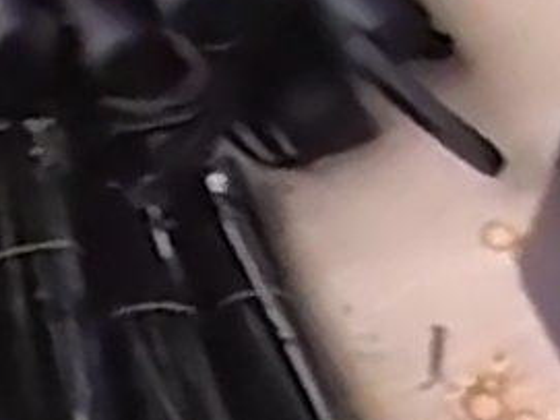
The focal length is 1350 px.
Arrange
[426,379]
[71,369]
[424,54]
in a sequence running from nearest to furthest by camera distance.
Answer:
[71,369] < [426,379] < [424,54]

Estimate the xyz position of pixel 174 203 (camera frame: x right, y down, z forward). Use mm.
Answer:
(-42, -2, 538)

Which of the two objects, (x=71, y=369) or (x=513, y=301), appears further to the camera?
(x=513, y=301)

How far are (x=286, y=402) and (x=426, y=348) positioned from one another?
0.251 ft

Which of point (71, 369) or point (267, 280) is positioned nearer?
point (71, 369)

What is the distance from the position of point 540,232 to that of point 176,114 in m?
0.156

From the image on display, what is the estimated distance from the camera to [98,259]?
0.486 m

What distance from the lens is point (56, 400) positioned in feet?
1.388

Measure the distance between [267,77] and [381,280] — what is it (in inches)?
4.36

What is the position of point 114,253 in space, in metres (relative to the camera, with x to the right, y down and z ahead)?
(-0.060, 0.016, 0.495)

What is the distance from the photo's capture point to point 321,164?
60.3cm

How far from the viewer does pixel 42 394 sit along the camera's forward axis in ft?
1.388

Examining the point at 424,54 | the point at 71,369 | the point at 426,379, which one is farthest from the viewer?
the point at 424,54

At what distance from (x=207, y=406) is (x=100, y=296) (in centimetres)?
5.5

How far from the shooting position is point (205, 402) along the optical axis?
45.7 cm

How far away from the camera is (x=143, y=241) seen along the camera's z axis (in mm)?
511

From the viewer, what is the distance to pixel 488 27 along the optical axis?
64.9 centimetres

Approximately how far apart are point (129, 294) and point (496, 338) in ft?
0.507

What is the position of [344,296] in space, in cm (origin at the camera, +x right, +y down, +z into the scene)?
(2.7, 3.6, 56.3)

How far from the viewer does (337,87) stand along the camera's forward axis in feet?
1.945

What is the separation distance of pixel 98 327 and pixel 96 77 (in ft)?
0.437

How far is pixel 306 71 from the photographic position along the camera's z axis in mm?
602
